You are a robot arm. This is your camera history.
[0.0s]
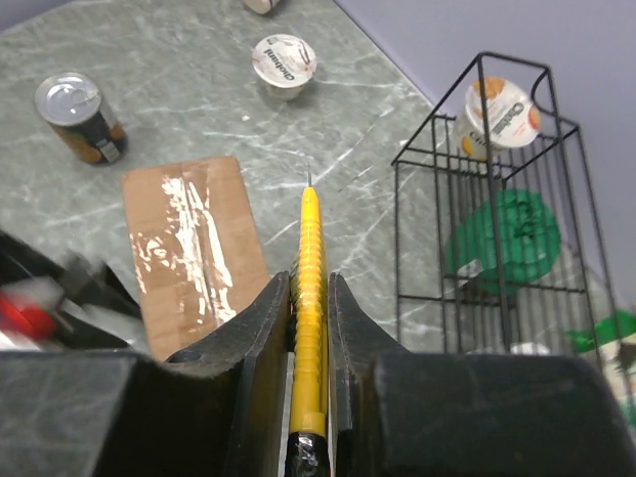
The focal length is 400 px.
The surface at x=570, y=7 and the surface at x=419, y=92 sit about 0.276m from each other.
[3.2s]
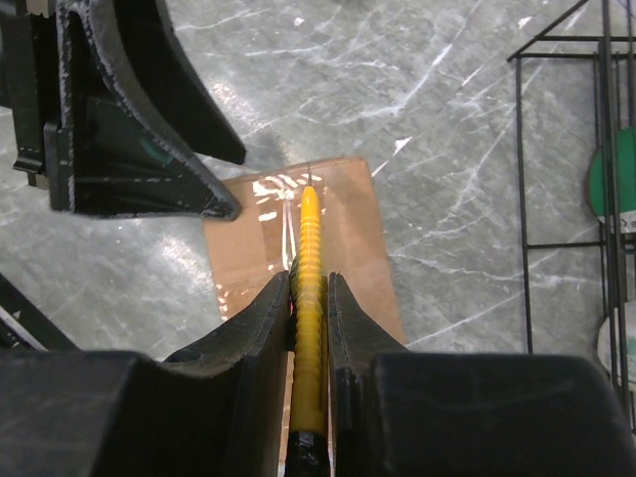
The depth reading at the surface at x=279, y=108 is 0.444m.
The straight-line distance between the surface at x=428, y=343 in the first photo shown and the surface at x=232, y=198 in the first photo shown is 0.359m.
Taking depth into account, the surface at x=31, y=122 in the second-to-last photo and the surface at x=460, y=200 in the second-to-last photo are 0.646m apart.
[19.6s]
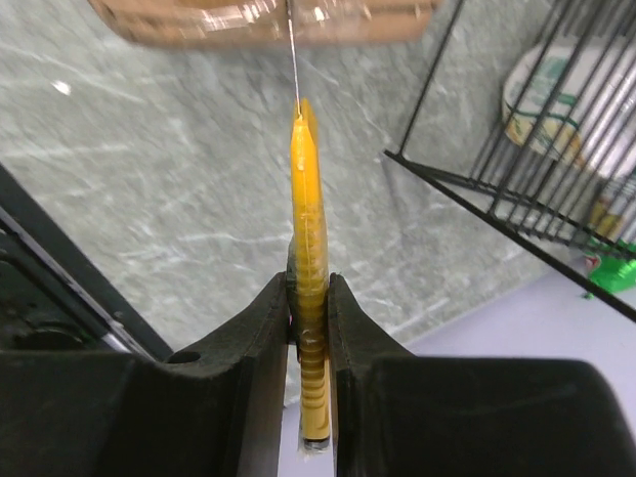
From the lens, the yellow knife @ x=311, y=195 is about 0.116m away.
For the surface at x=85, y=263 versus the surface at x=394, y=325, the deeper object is the surface at x=394, y=325.
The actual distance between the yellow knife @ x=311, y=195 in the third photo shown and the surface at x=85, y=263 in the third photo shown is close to 0.327m.
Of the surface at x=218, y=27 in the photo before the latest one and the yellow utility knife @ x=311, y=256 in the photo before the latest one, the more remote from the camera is the surface at x=218, y=27 in the photo before the latest one.
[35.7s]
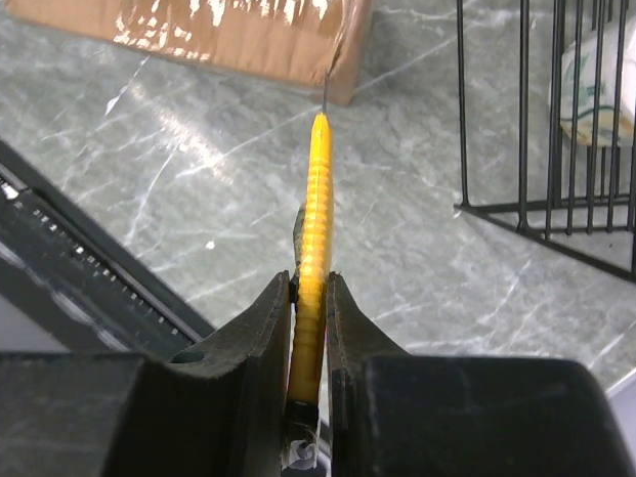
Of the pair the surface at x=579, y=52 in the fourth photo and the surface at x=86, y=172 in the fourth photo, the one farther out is the surface at x=86, y=172 in the fourth photo.
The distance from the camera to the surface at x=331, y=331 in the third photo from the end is 0.090m.
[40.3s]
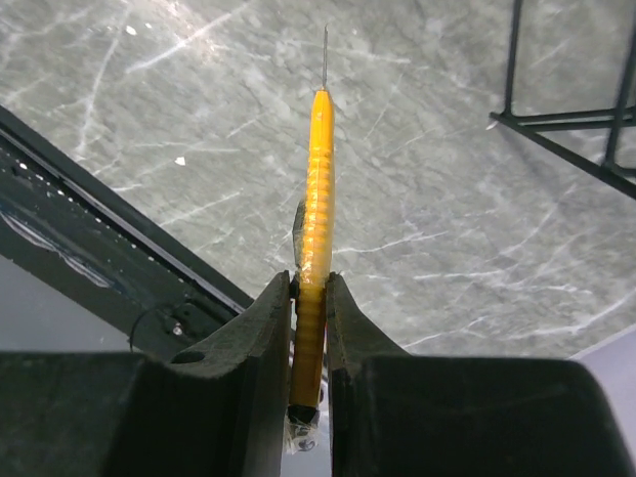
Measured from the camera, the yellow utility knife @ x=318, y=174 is 0.140m away.
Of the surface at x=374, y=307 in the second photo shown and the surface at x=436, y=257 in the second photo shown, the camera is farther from the surface at x=436, y=257 in the second photo shown.
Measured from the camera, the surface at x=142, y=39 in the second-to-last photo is 0.182m away.
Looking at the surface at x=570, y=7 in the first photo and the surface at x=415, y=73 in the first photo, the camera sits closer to the surface at x=570, y=7 in the first photo.
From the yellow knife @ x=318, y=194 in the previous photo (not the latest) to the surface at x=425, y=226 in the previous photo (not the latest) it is 0.290m.
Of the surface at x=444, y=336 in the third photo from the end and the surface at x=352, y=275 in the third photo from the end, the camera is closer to the surface at x=352, y=275 in the third photo from the end.
